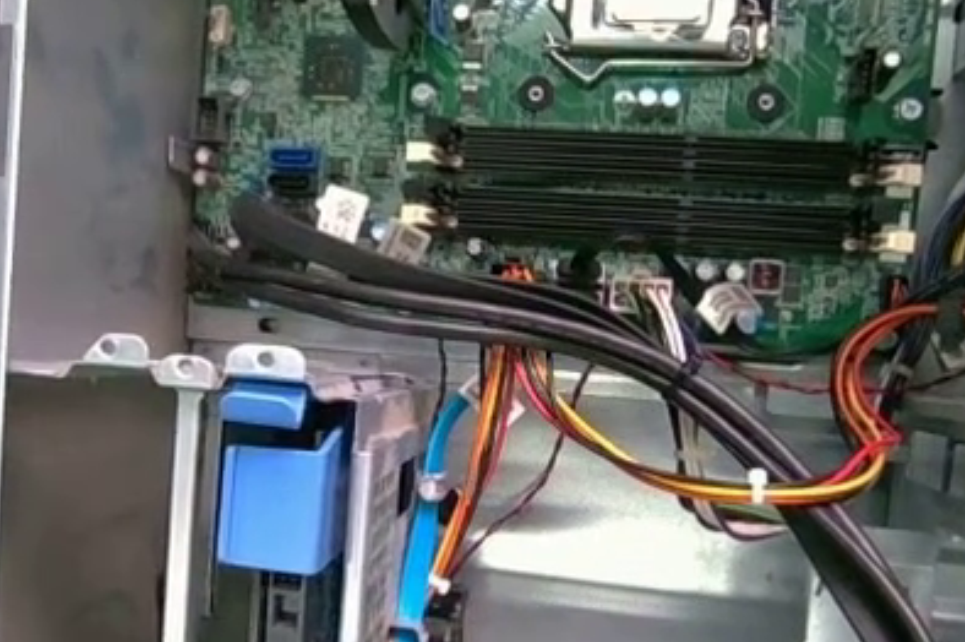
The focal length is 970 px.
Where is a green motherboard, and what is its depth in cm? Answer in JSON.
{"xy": [642, 25], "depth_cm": 31.7}
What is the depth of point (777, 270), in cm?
31.1
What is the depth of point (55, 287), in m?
0.272
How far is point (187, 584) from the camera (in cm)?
21.4
